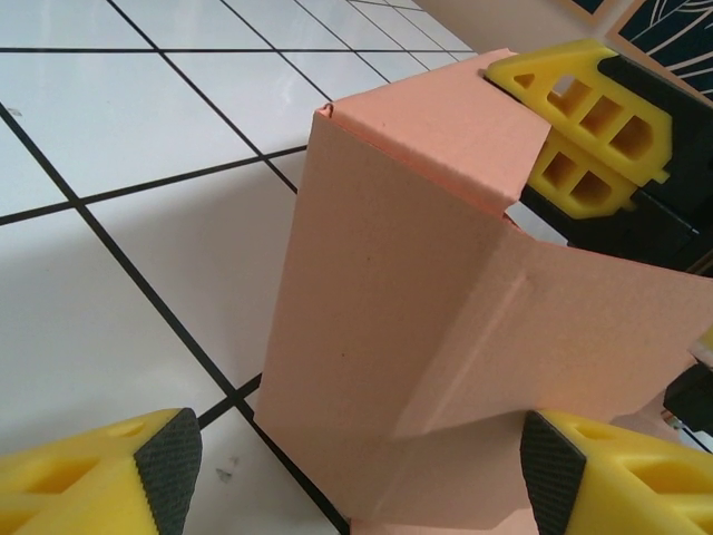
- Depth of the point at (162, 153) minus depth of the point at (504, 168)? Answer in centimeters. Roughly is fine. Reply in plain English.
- The depth offset of the point at (162, 153) relative to the point at (504, 168) is 13 cm.
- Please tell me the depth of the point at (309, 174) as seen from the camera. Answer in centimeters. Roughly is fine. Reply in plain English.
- The range from the camera to the point at (309, 174) is 9 cm.
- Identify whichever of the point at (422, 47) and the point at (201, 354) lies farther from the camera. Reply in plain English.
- Of the point at (422, 47) and the point at (201, 354), the one with the larger depth is the point at (422, 47).
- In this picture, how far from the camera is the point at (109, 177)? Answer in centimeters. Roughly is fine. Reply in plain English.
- From the viewpoint of this photo, the point at (109, 177) is 19 cm away.
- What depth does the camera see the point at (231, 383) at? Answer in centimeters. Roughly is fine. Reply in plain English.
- The photo places the point at (231, 383) at a depth of 15 cm.
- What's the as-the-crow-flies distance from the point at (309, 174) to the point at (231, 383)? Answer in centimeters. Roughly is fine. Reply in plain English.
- A string stretched from the point at (309, 174) to the point at (231, 383) would measure 9 cm.
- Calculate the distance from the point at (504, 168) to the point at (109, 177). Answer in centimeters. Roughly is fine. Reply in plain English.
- The direct distance between the point at (504, 168) and the point at (109, 177) works out to 17 cm.
